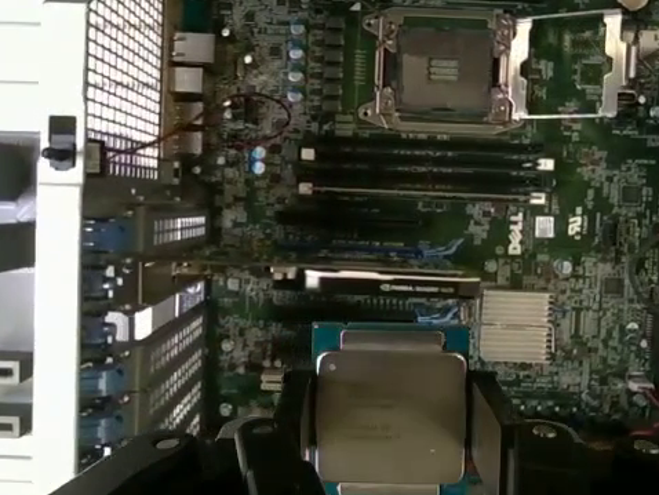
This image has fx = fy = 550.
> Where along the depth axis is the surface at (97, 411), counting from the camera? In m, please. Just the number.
0.234
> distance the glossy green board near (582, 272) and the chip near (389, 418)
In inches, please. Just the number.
9.3
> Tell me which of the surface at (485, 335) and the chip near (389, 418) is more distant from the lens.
surface at (485, 335)
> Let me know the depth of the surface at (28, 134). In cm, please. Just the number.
36.9
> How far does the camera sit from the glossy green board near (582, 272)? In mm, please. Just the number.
341
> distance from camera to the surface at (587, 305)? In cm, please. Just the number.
34.2
